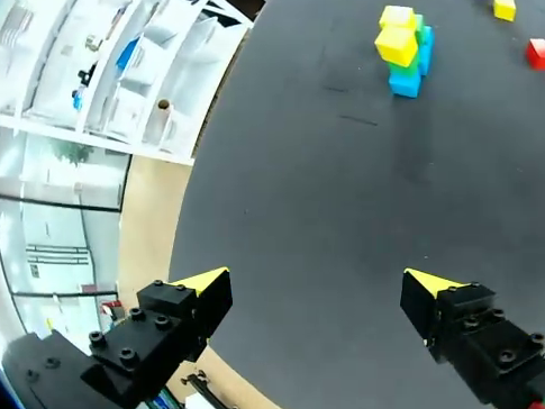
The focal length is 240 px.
Input: Please determine whether point (274,82) is closer to the camera than point (199,3). Answer in JSON.
Output: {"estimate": true}
Input: Which sits further from the lens, point (507,187) or point (127,193)? Answer in JSON.
Output: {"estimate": "point (127,193)"}
Input: Quick one: depth of point (252,97) (cm)? Answer in JSON.
Output: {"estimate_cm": 39.0}
Input: What's the distance to point (489,141) from the camera position (cm)? Answer in JSON.
Output: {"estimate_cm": 16.9}
Input: Looking at this photo, what's the depth of point (339,163) (cm)? Answer in JSON.
Output: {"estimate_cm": 28.4}
Input: Tell me the distance between point (489,141) and point (507,187). I need it in cm. Answer in JSON.
Output: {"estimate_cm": 5.6}
Input: Report the point-to-point distance between point (339,163) and point (199,3). I need it in cm. Answer in JSON.
Output: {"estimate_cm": 155.3}
